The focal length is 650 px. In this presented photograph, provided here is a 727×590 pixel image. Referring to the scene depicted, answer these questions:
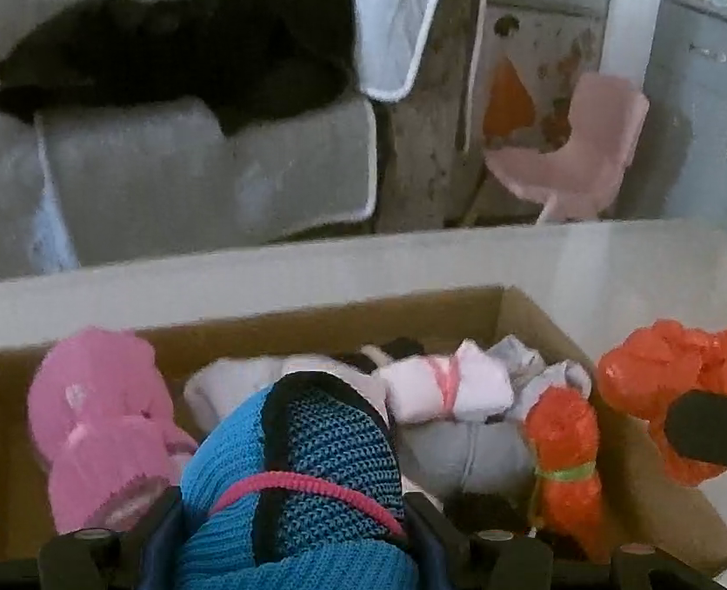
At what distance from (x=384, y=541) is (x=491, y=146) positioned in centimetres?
148.9

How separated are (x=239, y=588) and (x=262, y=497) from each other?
0.018 m

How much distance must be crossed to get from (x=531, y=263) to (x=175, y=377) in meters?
0.318

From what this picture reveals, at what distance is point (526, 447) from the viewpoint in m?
0.291

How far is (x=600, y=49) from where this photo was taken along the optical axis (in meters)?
1.499

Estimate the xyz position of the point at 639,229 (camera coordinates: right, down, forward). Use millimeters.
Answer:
(284, -71, 627)

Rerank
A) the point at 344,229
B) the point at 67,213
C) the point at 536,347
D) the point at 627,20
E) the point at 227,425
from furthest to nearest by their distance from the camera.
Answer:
1. the point at 627,20
2. the point at 344,229
3. the point at 67,213
4. the point at 536,347
5. the point at 227,425

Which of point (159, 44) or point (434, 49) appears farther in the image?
point (434, 49)

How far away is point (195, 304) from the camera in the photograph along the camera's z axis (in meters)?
0.439

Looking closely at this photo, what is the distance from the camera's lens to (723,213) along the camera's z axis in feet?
4.015

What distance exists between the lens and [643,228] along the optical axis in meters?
0.628

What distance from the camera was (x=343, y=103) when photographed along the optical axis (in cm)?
110.3

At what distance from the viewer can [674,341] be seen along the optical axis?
0.182 m

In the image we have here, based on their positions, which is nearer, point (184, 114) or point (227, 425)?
point (227, 425)

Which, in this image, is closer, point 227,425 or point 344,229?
point 227,425

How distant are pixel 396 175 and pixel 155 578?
3.858ft

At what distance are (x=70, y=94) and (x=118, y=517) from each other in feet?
3.125

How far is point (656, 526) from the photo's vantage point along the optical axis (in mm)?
282

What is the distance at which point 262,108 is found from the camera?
41.58 inches

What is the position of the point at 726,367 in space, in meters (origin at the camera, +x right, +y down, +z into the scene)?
(0.109, 0.019, 0.173)

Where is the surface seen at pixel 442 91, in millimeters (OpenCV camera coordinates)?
(152, -383, 1180)

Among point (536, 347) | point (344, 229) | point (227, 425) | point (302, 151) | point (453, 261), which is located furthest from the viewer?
point (344, 229)

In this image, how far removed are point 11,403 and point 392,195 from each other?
3.318 ft
